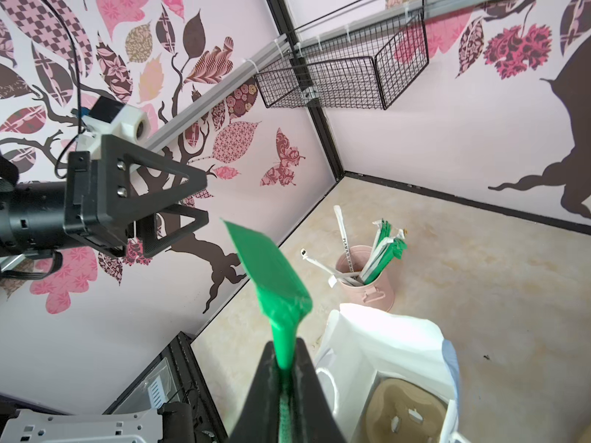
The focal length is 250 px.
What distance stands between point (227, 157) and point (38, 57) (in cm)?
39.6

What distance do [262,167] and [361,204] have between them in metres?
0.321

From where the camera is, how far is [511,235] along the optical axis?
1.755 feet

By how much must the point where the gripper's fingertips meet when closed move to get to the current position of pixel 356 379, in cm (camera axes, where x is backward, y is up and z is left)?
(-28.6, -17.1, -9.5)

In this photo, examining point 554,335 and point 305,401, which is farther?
point 554,335

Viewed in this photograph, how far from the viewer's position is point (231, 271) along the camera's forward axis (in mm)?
797

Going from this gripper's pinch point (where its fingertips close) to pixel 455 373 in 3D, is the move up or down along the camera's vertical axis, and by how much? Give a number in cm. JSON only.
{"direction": "down", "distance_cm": 7.0}

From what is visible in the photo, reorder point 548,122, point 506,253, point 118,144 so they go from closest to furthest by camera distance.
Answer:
1. point 118,144
2. point 548,122
3. point 506,253

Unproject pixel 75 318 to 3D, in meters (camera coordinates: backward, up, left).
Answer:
(-0.568, -0.213, 0.518)

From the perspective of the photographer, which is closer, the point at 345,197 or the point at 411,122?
the point at 411,122

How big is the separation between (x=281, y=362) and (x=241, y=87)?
2.286 feet

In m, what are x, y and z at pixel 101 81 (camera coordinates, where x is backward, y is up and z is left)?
(-0.471, 0.265, 0.394)

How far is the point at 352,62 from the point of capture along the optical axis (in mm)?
566

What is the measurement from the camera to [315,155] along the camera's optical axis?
0.873m

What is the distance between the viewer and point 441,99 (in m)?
0.544

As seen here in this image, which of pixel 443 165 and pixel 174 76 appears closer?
pixel 174 76

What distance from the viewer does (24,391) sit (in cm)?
54.9

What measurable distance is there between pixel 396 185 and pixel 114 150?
29.14 inches

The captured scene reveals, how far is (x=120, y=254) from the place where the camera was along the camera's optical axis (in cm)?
25.6

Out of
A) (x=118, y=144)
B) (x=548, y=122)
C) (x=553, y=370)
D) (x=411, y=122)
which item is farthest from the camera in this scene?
(x=411, y=122)

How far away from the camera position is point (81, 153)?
0.613ft

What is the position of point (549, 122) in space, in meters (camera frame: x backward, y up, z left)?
(-0.454, 0.164, -0.448)

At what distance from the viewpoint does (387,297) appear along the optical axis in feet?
1.687

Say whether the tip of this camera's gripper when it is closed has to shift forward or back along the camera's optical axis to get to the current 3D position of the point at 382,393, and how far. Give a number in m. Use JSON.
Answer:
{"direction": "forward", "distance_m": 0.327}

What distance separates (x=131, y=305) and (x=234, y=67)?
0.637m

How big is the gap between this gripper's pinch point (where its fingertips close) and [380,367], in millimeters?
387

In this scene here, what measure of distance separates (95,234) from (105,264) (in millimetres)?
501
